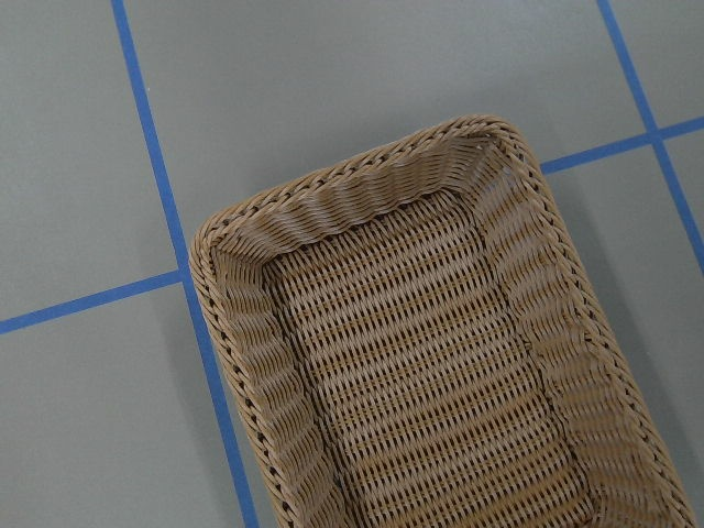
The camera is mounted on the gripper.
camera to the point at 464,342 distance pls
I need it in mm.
The distance between the lens and the point at 464,342 is 385 millimetres.
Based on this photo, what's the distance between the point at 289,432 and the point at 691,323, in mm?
Taking depth into account, the point at 289,432 and the point at 691,323 are 323 millimetres apart.
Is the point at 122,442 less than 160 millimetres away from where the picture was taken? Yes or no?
No
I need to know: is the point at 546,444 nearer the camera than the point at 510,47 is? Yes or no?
Yes
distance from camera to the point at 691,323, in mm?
The point at 691,323 lies at roughly 403 millimetres from the camera.
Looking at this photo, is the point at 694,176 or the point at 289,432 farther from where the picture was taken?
Depth comparison of the point at 694,176 and the point at 289,432: the farther is the point at 694,176.
